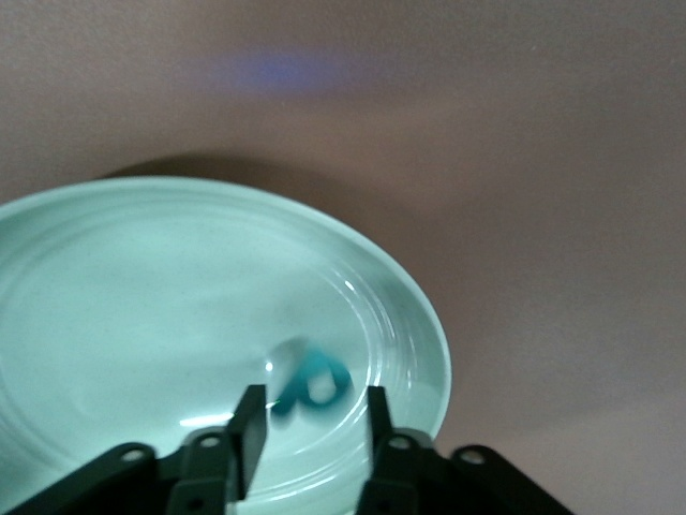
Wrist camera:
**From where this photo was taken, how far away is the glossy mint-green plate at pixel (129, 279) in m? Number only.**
0.149

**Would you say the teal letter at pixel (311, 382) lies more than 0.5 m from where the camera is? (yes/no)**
no

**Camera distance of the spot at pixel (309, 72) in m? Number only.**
0.125

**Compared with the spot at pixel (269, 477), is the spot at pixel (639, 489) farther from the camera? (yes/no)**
yes

